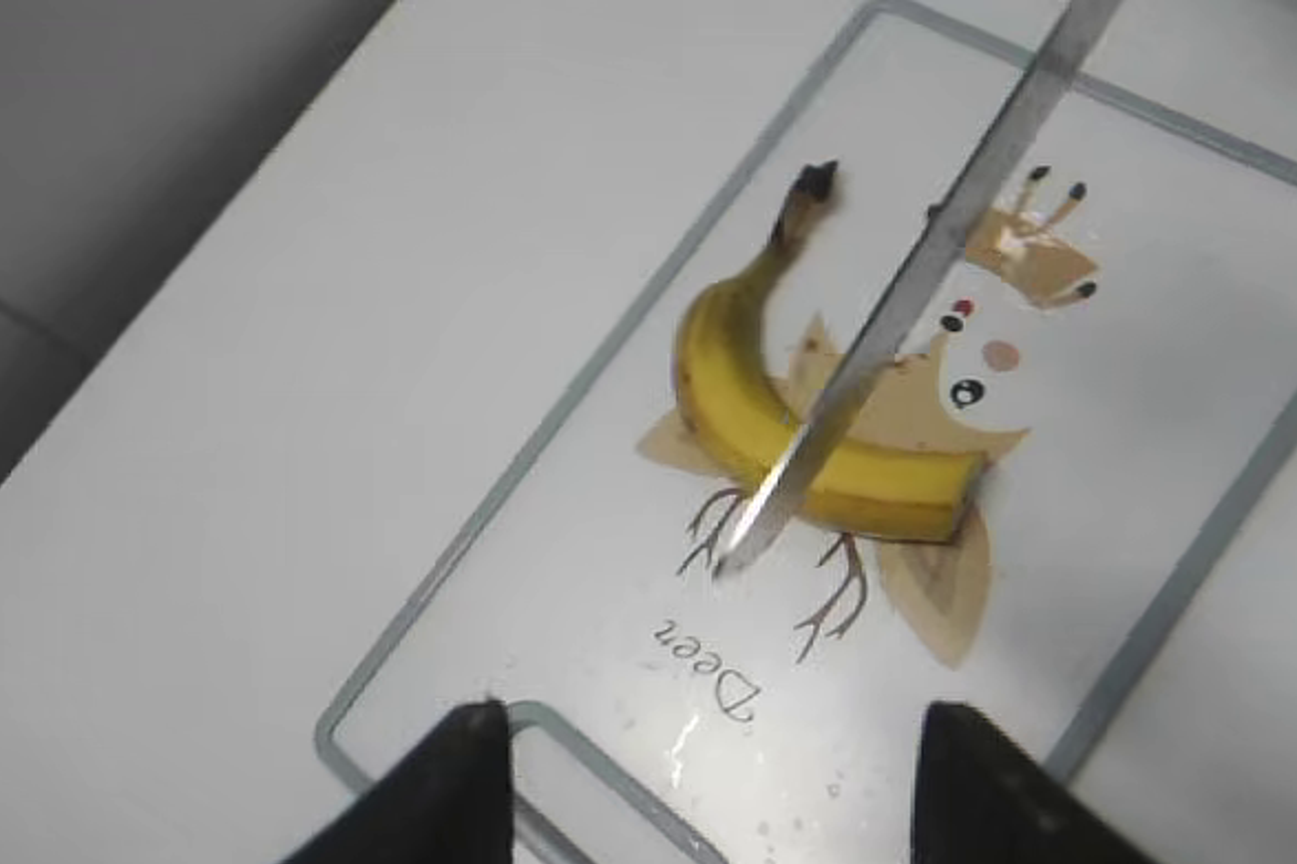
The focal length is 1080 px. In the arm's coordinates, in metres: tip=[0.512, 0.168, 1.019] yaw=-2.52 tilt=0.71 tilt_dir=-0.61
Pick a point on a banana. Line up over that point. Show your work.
Banana: at (876, 491)
Where the gripper would land: (908, 828)
Offset right in the image: about -0.001 m
Offset up in the image: about 0.103 m
Image right, in the arm's axes = (cos(yaw), sin(yaw)) = (cos(-2.52), sin(-2.52)) = (-0.813, -0.582)
Image up, in the arm's axes = (-sin(yaw), cos(yaw)) = (0.582, -0.813)
Move = offset right * image right + offset up * image up = -0.001 * (-0.813, -0.582) + 0.103 * (0.582, -0.813) = (0.061, -0.083) m
New position = tip + move = (0.512, 0.168) + (0.061, -0.083) = (0.573, 0.085) m
Length of the move = sqrt(0.061^2 + (-0.083)^2) = 0.103 m
Lined up before moving (within 0.02 m)? 0.103 >= 0.02, so no
